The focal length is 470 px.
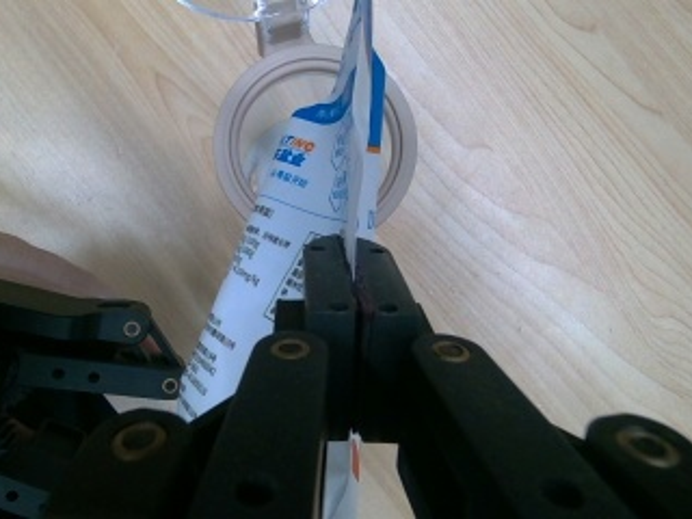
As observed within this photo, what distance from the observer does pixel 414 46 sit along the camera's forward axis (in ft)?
0.919

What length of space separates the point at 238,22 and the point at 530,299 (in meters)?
0.237

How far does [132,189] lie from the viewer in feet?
0.853

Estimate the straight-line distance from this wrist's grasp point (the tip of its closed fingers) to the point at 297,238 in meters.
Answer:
0.033

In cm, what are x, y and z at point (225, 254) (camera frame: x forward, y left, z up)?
(26.7, 7.0, 0.3)

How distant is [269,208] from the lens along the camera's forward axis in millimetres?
146

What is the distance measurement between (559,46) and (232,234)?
0.224 meters

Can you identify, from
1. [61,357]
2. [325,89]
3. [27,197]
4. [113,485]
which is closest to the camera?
[113,485]

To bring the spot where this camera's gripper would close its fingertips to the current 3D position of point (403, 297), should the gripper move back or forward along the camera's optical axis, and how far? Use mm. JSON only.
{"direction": "back", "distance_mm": 26}

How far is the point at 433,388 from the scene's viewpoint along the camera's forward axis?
0.067 meters

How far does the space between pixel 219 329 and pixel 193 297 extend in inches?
5.11

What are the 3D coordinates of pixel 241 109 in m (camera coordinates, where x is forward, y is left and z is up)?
(0.178, 0.041, 0.058)

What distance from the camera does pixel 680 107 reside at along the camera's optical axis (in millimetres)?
301

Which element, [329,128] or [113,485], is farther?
[329,128]

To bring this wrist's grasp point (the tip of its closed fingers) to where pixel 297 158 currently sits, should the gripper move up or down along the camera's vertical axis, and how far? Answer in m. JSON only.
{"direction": "up", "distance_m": 0.038}

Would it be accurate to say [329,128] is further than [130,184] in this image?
No

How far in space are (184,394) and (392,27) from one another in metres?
0.238

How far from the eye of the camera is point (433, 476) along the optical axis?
0.068m

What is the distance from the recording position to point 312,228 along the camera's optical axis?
0.140 meters

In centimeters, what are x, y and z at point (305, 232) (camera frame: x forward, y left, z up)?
(14.0, 1.2, 0.8)

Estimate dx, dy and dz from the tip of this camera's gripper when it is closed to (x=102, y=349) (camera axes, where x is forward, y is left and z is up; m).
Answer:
(0.030, 0.076, -0.022)

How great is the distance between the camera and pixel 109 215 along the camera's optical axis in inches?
10.18

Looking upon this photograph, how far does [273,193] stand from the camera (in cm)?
14.6

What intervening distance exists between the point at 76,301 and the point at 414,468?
0.118 meters

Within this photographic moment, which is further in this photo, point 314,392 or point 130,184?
point 130,184

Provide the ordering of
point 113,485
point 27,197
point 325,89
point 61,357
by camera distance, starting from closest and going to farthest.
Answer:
1. point 113,485
2. point 61,357
3. point 325,89
4. point 27,197

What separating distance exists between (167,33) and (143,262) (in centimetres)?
13.3
